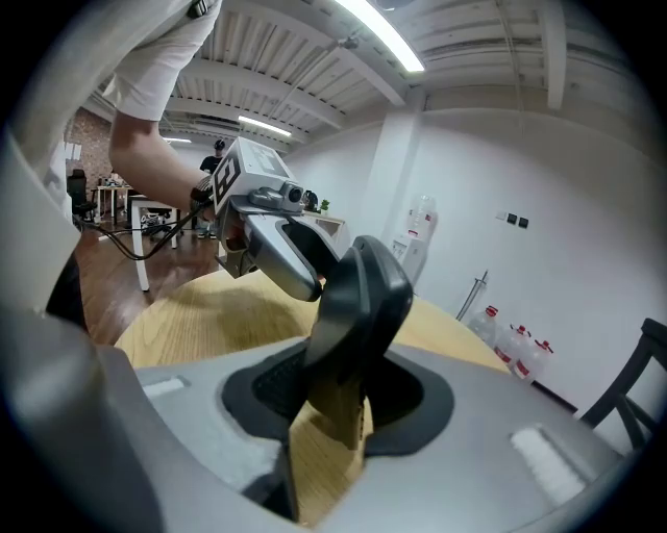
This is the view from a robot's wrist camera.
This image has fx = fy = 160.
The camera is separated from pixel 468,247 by 4.3 feet.
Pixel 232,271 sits 0.6 feet from the camera.
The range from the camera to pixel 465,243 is 4.4 feet.
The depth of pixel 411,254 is 5.1 feet.
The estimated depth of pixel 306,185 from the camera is 12.4 feet.
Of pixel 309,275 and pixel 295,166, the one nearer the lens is pixel 309,275.
